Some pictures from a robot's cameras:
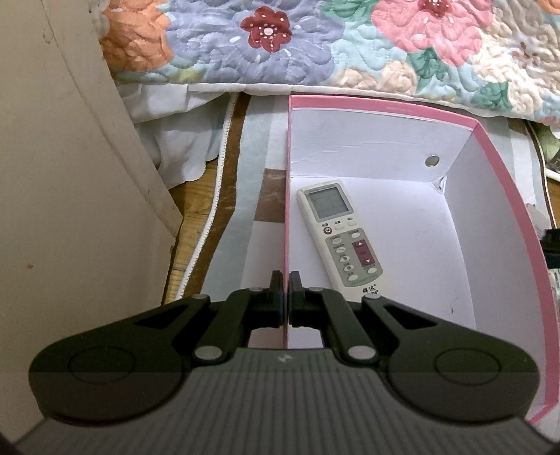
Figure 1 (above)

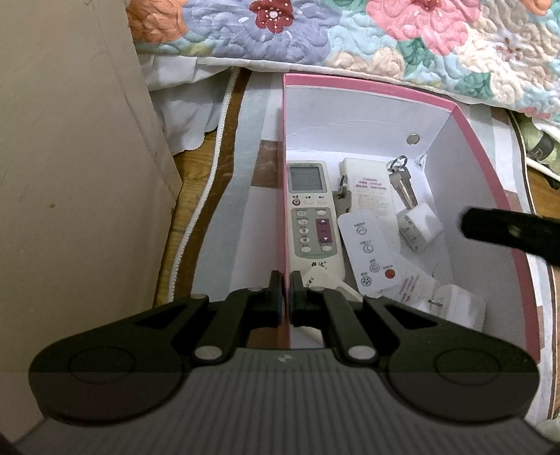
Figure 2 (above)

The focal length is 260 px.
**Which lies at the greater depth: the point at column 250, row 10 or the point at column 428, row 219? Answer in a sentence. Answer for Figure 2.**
Between the point at column 250, row 10 and the point at column 428, row 219, the greater distance from the camera belongs to the point at column 428, row 219.

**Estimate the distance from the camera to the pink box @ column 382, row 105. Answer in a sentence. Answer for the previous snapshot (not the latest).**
Judging by eye, the pink box @ column 382, row 105 is 21.0 cm from the camera.

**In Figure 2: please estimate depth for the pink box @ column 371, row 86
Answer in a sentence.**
Along the camera's viewing axis, the pink box @ column 371, row 86 is 23.2 cm out.

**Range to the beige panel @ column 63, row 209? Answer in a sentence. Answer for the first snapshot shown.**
Relative to the camera, the beige panel @ column 63, row 209 sits at a depth of 10.5 cm.

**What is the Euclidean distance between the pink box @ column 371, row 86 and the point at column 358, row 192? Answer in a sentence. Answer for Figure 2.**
The Euclidean distance from the pink box @ column 371, row 86 to the point at column 358, row 192 measures 11.4 cm.

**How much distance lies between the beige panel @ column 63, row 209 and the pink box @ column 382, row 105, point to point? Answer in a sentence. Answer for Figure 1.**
The direct distance between the beige panel @ column 63, row 209 and the pink box @ column 382, row 105 works out to 25.4 cm.

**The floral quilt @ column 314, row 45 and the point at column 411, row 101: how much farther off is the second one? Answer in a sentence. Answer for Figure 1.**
Measured from the camera, the point at column 411, row 101 sits behind the floral quilt @ column 314, row 45 by 5.0 cm.

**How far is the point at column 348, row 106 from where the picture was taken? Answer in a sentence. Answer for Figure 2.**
Along the camera's viewing axis, the point at column 348, row 106 is 25.4 cm out.

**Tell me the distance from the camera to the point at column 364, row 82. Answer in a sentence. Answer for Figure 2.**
From where the picture was taken, the point at column 364, row 82 is about 22.9 cm away.

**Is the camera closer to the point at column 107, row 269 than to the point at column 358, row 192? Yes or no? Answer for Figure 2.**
Yes.

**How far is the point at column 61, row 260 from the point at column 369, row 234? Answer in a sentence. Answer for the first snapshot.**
The segment joining the point at column 61, row 260 and the point at column 369, row 234 has a length of 24.7 cm.

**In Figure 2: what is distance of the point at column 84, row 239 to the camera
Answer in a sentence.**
The distance between the lens and the point at column 84, row 239 is 12.3 cm.

